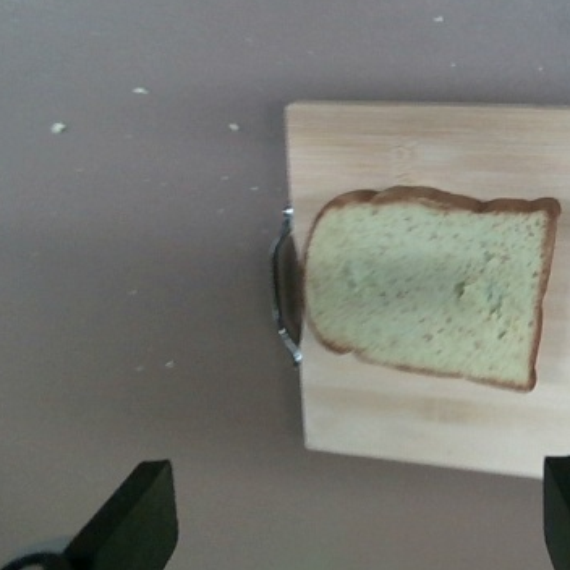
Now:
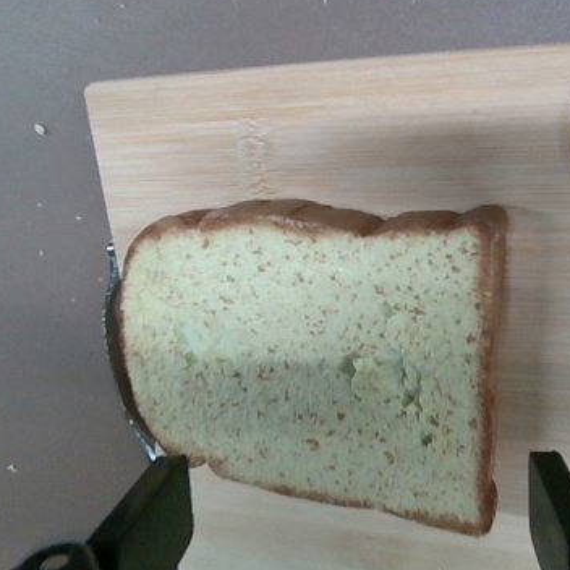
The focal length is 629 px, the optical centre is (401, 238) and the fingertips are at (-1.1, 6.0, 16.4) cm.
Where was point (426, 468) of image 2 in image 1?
[499, 352]
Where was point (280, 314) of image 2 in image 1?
[418, 257]
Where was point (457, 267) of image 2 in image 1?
[532, 233]
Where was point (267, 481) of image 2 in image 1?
[393, 362]
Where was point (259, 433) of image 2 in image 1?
[392, 331]
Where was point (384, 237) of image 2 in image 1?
[491, 214]
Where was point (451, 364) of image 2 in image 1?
[522, 289]
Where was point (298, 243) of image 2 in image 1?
[436, 215]
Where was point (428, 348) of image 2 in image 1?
[509, 280]
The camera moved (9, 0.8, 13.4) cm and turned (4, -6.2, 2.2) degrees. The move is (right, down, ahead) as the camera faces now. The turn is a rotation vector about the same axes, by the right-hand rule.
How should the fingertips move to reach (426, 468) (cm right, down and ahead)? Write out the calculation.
In image 1: (499, 352)
Lens distortion: small
With the camera's turn undone = (499, 352) rotated by (-4, 6.2, -2.2) degrees = (578, 396)
Shift in x = 578 - 426 = 152 px
Pixels from centre = 578 - 401 = 177 px
Depth = (focal length * move right - pixels from centre * move ahead) / shift = (629 * 9 - 177 * 13.4) / 152 = (5661 - 2371.8) / 152 = 3289.2 / 152 = 21.6 cm
Right of the camera = (x - centre x) * depth / focal length = (426 - 401) * 21.6 / 629 = 0.9 cm
Down from the camera = (y - centre y) * depth / focal length = (468 - 238) * 21.6 / 629 = 7.9 cm
From the fingertips = (right, down, depth) - fingertips = (0.9, 7.9, 21.6) - (-1.1, 6.0, 16.4) = (2.0, 1.9, 5.2) cm
If I closed now, would that point be between the fingertips? no
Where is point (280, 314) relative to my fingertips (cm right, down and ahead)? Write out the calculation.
In image 1: (418, 257)
Lens distortion: small
With the camera's turn undone = (418, 257) rotated by (-4, 6.2, -2.2) degrees = (488, 300)
Shift in x = 488 - 280 = 208 px
Pixels from centre = 488 - 401 = 87 px
Depth = (focal length * move right - pixels from centre * move ahead) / shift = (629 * 9 - 87 * 13.4) / 208 = (5661 - 1165.8) / 208 = 4495.2 / 208 = 21.6 cm
Right of the camera = (x - centre x) * depth / focal length = (280 - 401) * 21.6 / 629 = -4.2 cm
Down from the camera = (y - centre y) * depth / focal length = (314 - 238) * 21.6 / 629 = 2.6 cm
From the fingertips = (right, down, depth) - fingertips = (-4.2, 2.6, 21.6) - (-1.1, 6.0, 16.4) = (-3.1, -3.4, 5.2) cm
If I closed now, would that point be between the fingertips? no
